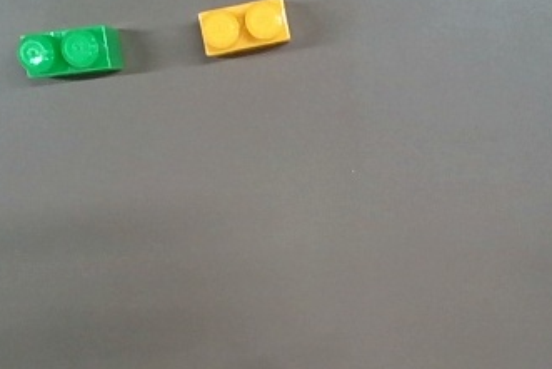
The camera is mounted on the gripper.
If a robot sorting these two by position mixed up its rule and ordered them right-to-left instead of left-to-right, which comes first, the green brick at (72,50) or the yellow block at (250,25)?
A) the green brick B) the yellow block
B) the yellow block
Suppose the yellow block at (250,25) got nudged directly toward the green brick at (72,50). Would it move to the right or left in the image?
A) right B) left
B) left
